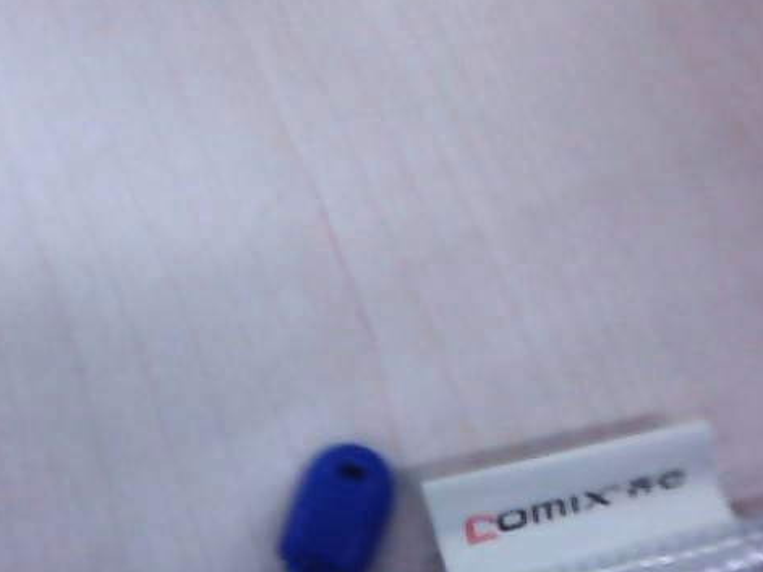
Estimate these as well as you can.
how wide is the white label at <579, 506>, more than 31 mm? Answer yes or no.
no
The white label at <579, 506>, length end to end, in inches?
approximately 1.7 in
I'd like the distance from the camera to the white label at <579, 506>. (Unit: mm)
approximately 114 mm
